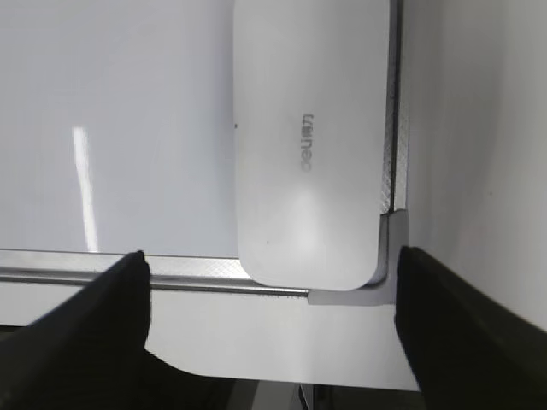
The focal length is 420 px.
**Question:** In image terms, is the eraser at pixel x=308, y=145 left of the end effector?
**Answer:** Nope

**Question:** how far do I still have to push forward to be even with the eraser at pixel x=308, y=145
Measure in m.
**Answer:** 0.069 meters

